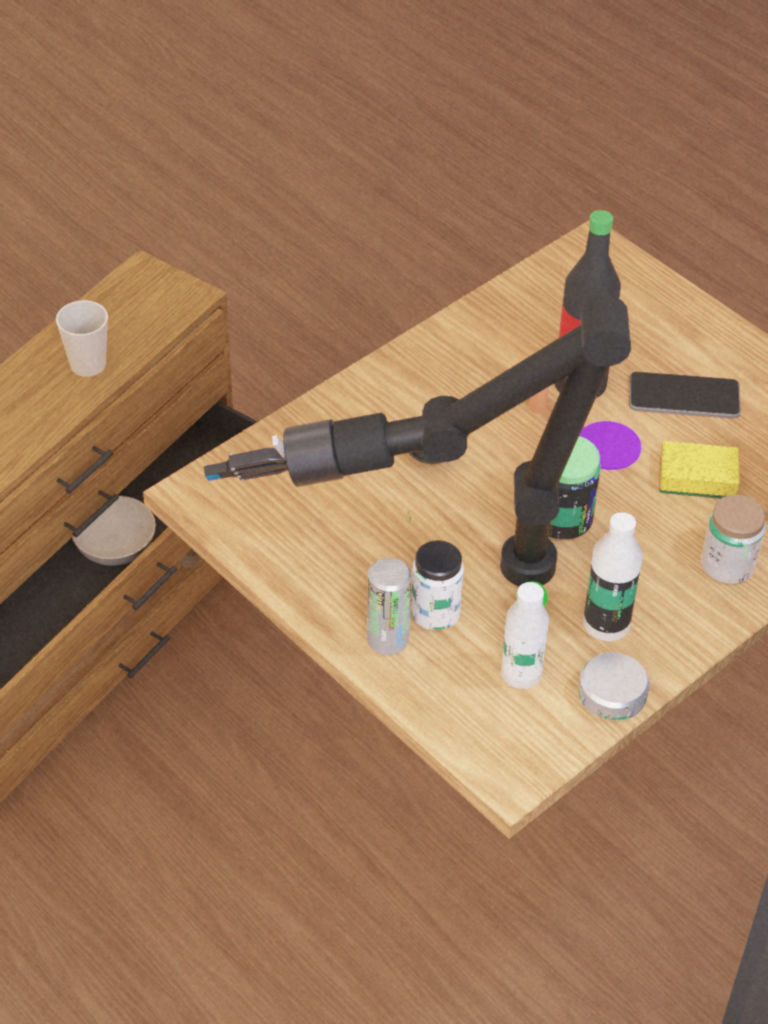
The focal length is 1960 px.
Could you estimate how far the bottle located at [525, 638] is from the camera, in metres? 2.35 meters
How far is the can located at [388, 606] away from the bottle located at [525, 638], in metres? 0.17 meters
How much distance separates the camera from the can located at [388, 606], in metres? 2.38 meters
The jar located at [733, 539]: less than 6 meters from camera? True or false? true
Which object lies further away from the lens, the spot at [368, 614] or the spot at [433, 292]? the spot at [433, 292]
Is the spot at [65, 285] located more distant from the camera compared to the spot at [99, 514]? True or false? true
